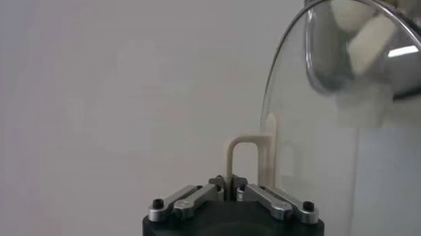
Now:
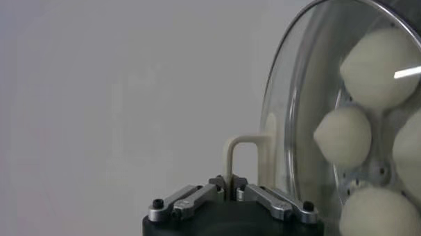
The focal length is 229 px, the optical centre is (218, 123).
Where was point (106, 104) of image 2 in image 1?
[139, 23]
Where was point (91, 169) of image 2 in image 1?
[126, 83]
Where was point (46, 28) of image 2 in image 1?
out of view
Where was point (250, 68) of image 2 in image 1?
out of view
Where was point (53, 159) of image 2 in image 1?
[93, 73]
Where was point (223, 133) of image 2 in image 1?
[244, 51]
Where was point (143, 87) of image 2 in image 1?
[172, 7]
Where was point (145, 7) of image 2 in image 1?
out of view
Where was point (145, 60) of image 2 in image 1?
out of view
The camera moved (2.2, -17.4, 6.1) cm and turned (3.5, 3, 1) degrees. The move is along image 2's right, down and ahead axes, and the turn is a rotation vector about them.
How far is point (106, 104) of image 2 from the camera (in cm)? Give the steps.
Same point in image 1: (139, 23)
Lens distortion: small
Without the rotation = (139, 23) rotated by (-3.5, -3, -1) degrees = (126, 39)
Shift in y = 39 − 104 = -65 px
Pixels from centre = 39 − 123 = -84 px
Depth = (focal length × move down − pixels from centre × move ahead) ÷ shift = (229 × (-17.4) − (-84) × 6.1) ÷ (-65) = (-3984.6 − (-512.4)) ÷ (-65) = -3472.2 ÷ (-65) = 53.4 cm
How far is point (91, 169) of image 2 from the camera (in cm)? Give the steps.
Same point in image 1: (126, 83)
Lens distortion: small
Without the rotation = (126, 83) rotated by (-3.5, -3, -1) degrees = (112, 98)
Shift in y = 98 − 169 = -71 px
Pixels from centre = 98 − 123 = -25 px
Depth = (focal length × move down − pixels from centre × move ahead) ÷ shift = (229 × (-17.4) − (-25) × 6.1) ÷ (-71) = (-3984.6 − (-152.5)) ÷ (-71) = -3832.1 ÷ (-71) = 54.0 cm
